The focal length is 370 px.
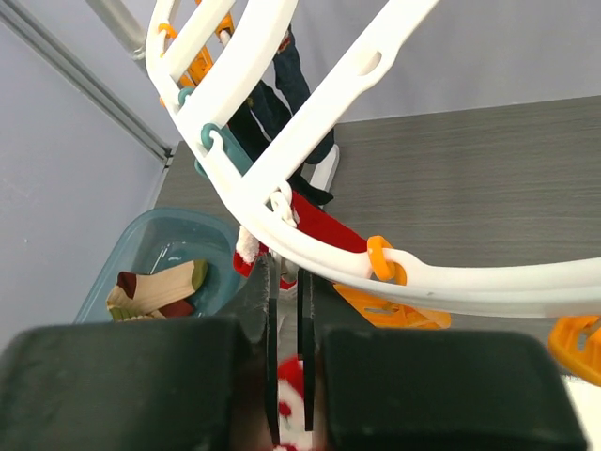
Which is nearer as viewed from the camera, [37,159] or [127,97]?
[37,159]

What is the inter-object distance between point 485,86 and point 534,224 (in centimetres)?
22.3

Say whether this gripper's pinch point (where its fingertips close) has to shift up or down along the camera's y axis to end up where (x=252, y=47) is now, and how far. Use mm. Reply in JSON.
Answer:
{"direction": "up", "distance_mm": 95}

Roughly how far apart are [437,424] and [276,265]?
106 millimetres

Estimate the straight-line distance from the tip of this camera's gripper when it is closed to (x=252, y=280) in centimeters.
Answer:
3.5

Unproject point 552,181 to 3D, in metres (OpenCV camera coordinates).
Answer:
(0.344, -0.059, 0.500)

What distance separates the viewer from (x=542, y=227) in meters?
0.479

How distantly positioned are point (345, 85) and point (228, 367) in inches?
4.70

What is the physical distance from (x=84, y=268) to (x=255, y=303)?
72.1 centimetres

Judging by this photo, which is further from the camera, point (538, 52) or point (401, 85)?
point (401, 85)

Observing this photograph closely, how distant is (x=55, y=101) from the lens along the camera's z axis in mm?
636

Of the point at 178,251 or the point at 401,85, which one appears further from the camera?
the point at 178,251

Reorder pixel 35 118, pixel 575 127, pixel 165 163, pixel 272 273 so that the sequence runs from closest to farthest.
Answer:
pixel 272 273
pixel 575 127
pixel 35 118
pixel 165 163

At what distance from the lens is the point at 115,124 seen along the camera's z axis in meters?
0.744

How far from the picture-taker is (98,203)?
2.346 feet

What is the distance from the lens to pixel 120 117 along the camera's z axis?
0.743 meters

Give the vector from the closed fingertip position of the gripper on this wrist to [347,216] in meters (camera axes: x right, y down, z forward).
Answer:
(0.076, -0.031, 0.438)

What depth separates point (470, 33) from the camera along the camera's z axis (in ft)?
1.586

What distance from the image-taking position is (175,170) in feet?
2.574

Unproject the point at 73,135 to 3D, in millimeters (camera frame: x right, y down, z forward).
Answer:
(-418, -163, 667)

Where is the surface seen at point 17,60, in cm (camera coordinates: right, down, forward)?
(-45.4, -26.2, 58.1)

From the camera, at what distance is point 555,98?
0.551m

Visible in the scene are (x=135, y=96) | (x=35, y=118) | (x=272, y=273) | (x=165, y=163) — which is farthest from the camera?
(x=165, y=163)

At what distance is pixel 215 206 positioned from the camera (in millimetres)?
697

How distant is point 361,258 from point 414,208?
461mm

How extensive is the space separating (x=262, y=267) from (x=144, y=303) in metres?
0.555

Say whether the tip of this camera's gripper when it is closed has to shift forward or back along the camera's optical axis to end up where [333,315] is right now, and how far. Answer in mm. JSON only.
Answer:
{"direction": "back", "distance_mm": 60}
